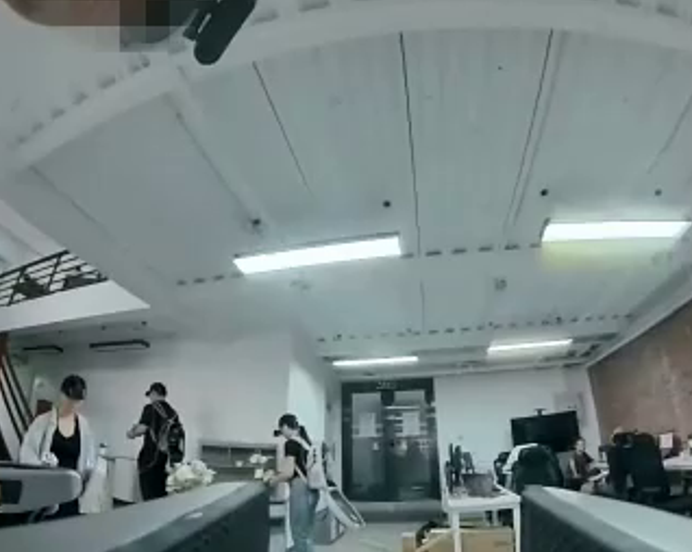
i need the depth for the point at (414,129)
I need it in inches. It's about 74.2 in away.
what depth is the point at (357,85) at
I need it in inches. About 66.2 in.
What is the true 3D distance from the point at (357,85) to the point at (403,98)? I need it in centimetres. It's about 25.6 cm.
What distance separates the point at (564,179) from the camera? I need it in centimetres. It's about 204.2 cm away.
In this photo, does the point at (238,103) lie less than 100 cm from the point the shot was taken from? no
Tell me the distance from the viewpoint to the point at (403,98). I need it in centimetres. It's about 172.2 cm away.
